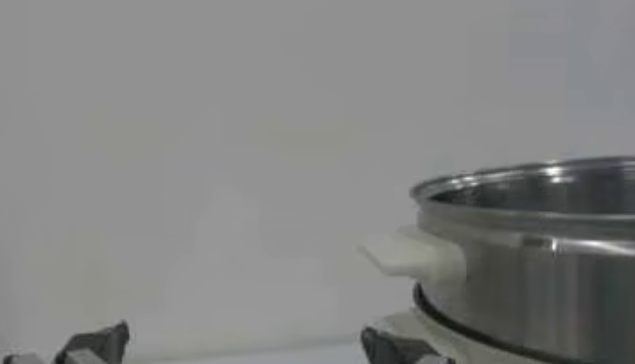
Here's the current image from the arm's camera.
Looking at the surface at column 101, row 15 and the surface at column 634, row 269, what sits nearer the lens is the surface at column 634, row 269.
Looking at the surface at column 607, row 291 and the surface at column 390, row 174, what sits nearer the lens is the surface at column 607, row 291.
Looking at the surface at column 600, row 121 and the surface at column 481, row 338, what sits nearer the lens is the surface at column 481, row 338.
